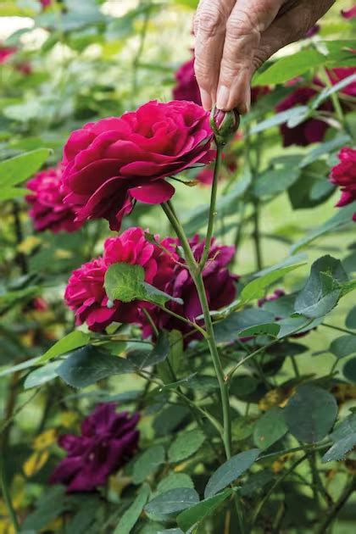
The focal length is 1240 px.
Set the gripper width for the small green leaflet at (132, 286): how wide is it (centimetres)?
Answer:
2.1 cm
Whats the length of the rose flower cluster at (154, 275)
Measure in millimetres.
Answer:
99 mm
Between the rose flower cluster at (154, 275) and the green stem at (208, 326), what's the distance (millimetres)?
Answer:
62 mm
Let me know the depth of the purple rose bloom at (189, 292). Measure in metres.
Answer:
0.740 m
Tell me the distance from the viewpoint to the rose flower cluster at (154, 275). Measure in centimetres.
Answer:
71.7 cm
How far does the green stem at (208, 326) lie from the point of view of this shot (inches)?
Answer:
26.4 in
